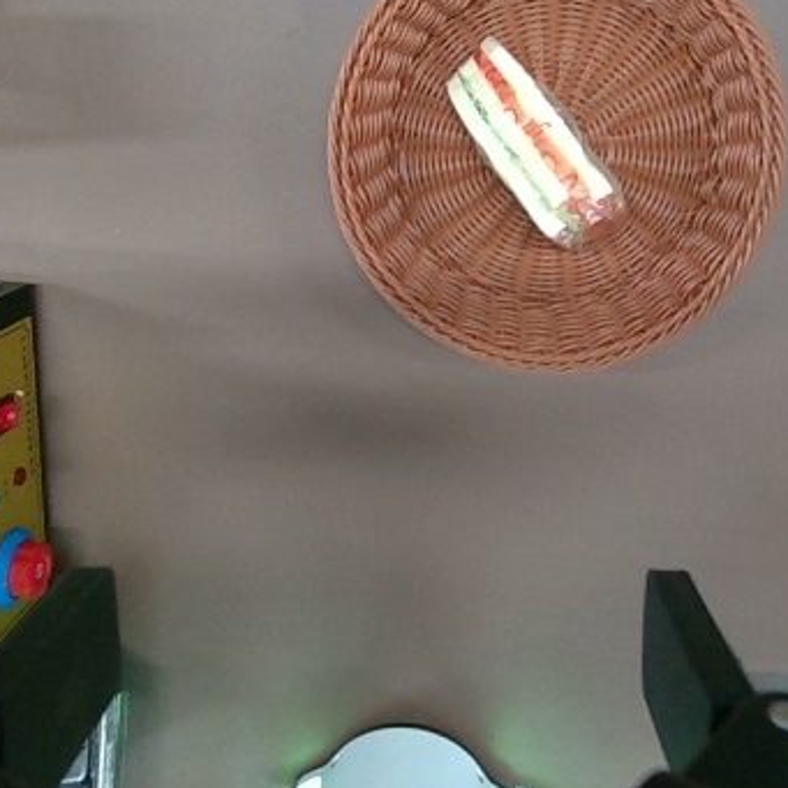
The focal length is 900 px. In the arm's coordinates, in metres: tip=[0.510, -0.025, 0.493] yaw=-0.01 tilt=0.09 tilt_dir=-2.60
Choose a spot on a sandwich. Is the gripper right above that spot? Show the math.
Sandwich: pixel (532, 146)
Going straight down, the gripper lands at: (486, 224)
Offset right in the image ~ 0.030 m
Offset up in the image ~ 0.059 m
Image right, in the arm's axes = (cos(yaw), sin(yaw)) = (cos(-0.01), sin(-0.01)) = (1.000, -0.010)
Image up, in the arm's axes = (-sin(yaw), cos(yaw)) = (0.010, 1.000)
Move = offset right * image right + offset up * image up = 0.030 * (1.000, -0.010) + 0.059 * (0.010, 1.000) = (0.031, 0.059) m
Goal = tip + move = (0.510, -0.025) + (0.031, 0.059) = (0.541, 0.034) m
Distance to move = sqrt(0.031**2 + 0.059**2) = 0.067 m
Lined up (within 0.02 m)? 0.067 >= 0.02, so no
